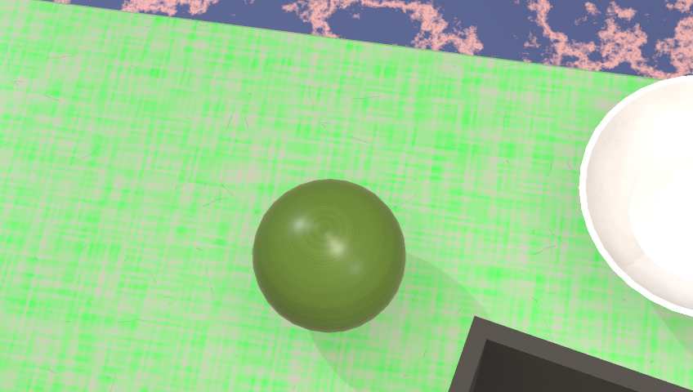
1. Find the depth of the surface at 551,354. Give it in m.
About 0.380 metres from the camera.
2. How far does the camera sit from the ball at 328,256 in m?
0.502 metres or so.
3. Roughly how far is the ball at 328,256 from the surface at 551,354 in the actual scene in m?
0.146 metres or so.
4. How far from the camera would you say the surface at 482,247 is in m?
0.574 metres or so.
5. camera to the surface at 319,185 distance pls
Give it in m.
Its depth is about 0.524 metres.
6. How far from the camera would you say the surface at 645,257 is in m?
Looks like 0.562 metres.
